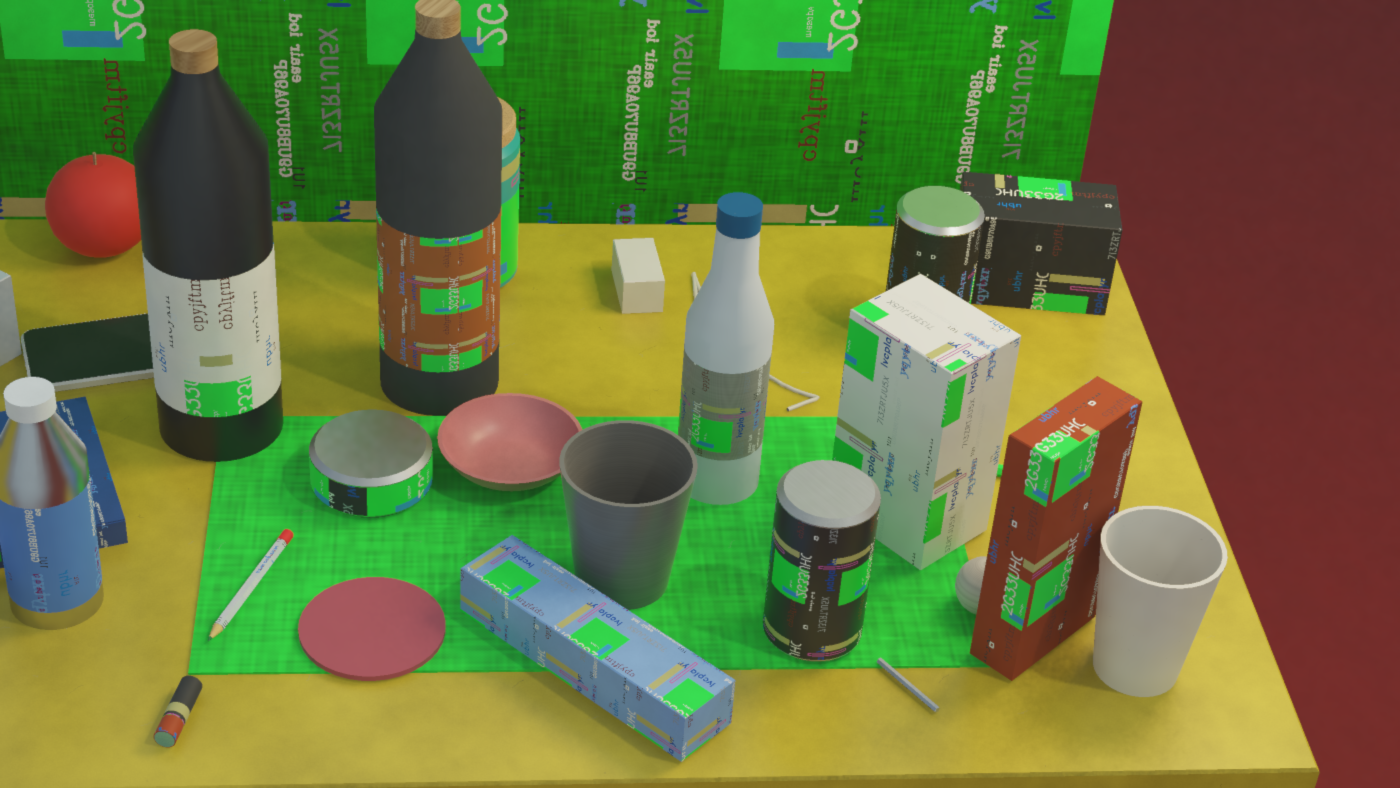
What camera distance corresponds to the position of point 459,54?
1.587 metres

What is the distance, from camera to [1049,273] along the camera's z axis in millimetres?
1864

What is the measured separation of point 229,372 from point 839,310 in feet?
1.642

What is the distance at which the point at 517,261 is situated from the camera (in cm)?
187.4

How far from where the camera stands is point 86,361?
1.740 metres

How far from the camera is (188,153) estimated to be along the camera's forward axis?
1.524 meters

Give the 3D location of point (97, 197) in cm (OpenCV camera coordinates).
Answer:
(-46.2, -15.1, 181.3)

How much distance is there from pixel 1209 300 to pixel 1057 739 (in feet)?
5.438

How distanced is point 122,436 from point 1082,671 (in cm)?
69.4

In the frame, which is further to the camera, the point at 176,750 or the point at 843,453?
the point at 843,453

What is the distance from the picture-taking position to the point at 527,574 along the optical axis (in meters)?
1.534

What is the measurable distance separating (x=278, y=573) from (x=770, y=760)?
0.359 metres

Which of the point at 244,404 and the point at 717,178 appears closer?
the point at 244,404

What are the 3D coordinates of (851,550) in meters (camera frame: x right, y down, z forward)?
(0.095, 0.098, 1.484)

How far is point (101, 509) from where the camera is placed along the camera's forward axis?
159.0 cm

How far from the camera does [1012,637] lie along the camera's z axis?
4.987 ft

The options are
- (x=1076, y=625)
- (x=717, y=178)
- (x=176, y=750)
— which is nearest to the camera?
(x=176, y=750)

